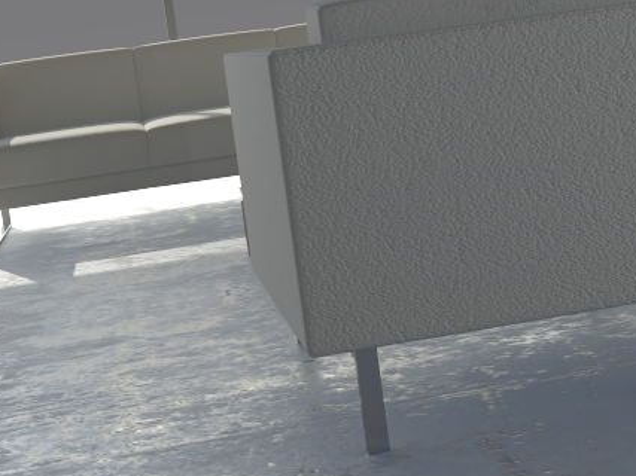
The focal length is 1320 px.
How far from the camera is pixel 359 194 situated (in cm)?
186

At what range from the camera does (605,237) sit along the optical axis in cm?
193

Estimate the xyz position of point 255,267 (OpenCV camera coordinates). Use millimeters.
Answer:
(-121, 55, 2567)

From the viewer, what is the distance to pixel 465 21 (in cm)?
192

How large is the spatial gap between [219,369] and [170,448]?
1.52 ft

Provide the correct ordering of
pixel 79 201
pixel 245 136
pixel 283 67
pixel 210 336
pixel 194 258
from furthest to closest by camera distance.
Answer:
pixel 79 201 > pixel 194 258 > pixel 210 336 > pixel 245 136 > pixel 283 67

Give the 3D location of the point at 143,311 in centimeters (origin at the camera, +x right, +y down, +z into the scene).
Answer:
(-42, 18, 322)

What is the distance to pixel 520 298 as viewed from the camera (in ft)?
6.29

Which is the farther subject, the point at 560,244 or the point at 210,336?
the point at 210,336

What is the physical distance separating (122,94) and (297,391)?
3027 mm

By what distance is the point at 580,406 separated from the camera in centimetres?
202

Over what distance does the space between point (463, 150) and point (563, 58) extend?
197 mm

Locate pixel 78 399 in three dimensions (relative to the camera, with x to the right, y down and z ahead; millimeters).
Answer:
(-442, 296, 2468)

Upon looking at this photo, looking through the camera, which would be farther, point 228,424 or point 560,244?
point 228,424

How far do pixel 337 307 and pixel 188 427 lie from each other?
0.45 m

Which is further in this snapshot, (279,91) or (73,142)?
(73,142)

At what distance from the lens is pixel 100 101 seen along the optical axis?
16.8 ft

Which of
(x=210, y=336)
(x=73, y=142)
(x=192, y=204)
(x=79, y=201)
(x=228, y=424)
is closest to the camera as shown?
(x=228, y=424)

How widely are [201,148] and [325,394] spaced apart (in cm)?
244

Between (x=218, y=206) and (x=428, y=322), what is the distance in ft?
10.7

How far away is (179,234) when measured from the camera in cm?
448

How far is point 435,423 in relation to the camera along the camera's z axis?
204cm

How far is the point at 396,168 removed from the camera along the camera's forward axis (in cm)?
187
